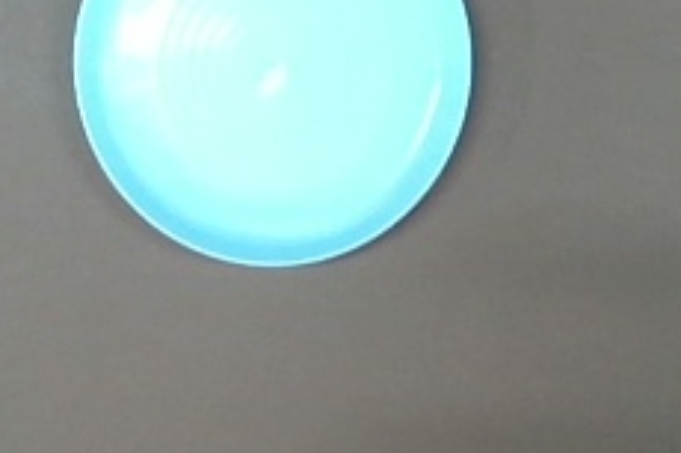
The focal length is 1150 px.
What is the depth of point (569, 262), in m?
0.568
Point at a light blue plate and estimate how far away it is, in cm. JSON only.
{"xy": [276, 28], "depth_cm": 54.4}
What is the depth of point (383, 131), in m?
0.551
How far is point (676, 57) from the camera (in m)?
0.547
